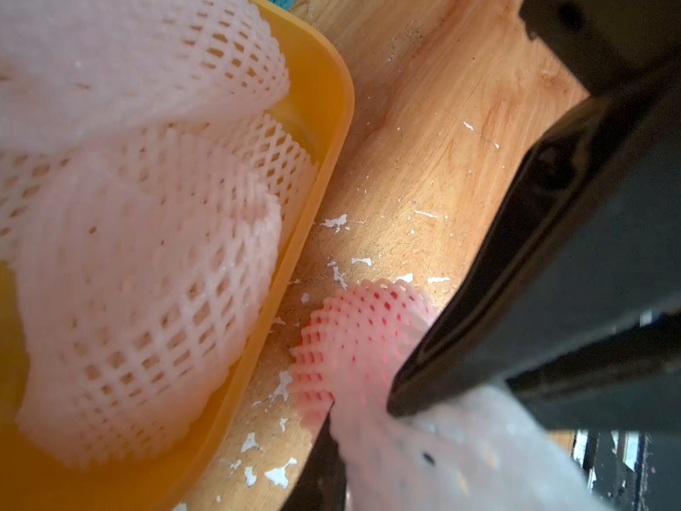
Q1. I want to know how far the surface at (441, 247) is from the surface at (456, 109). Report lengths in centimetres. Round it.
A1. 11 cm

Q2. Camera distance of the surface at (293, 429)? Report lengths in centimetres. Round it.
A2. 15 cm

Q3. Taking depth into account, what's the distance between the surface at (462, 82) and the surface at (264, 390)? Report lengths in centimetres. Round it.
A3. 26 cm

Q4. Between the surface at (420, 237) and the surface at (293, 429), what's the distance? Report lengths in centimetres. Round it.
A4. 13 cm

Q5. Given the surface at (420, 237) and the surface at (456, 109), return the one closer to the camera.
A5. the surface at (420, 237)

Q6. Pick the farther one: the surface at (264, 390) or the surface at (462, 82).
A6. the surface at (462, 82)

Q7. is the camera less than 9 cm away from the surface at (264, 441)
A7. nope

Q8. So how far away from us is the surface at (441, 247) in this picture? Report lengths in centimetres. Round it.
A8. 19 cm

